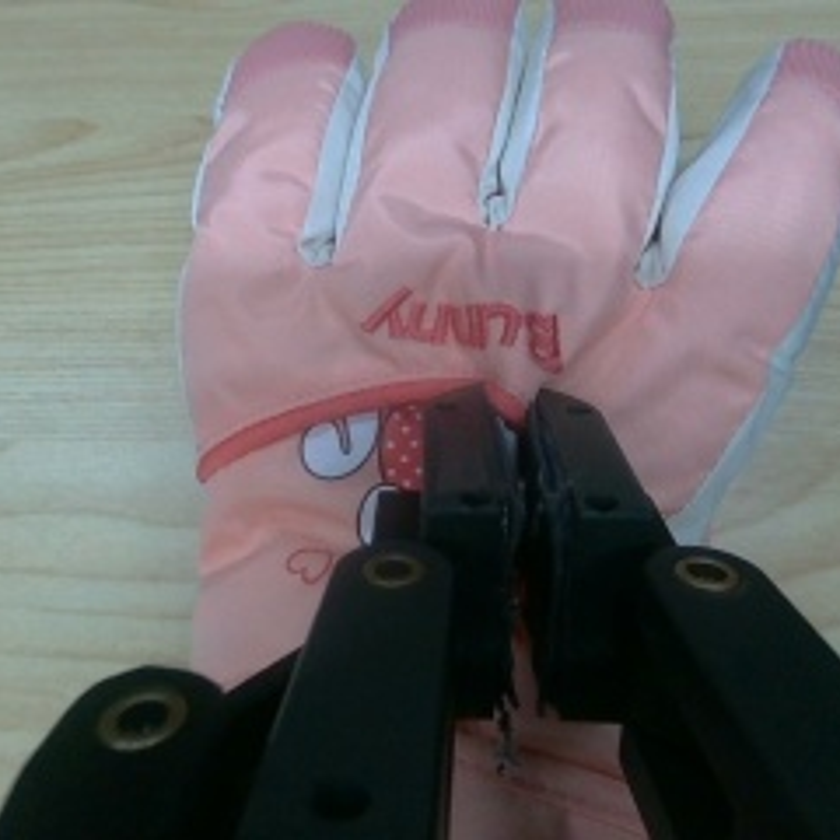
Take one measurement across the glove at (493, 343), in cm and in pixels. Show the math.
Physical span ≈ 11.0 cm
Opposite edges: (183, 343), (803, 343)
Apparent span = 803 - 183 = 620 px
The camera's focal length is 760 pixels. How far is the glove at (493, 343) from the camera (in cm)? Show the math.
Distance from the camera = focal length * physical span / apparent span = 760 * 11.0 / 620 = 13.5 cm
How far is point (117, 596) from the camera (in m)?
0.16
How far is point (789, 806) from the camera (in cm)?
4.8
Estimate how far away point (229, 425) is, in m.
0.14
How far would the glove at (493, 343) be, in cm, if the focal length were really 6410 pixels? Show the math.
Distance from the camera = focal length * physical span / apparent span = 6410 * 11.0 / 620 = 113.7 cm
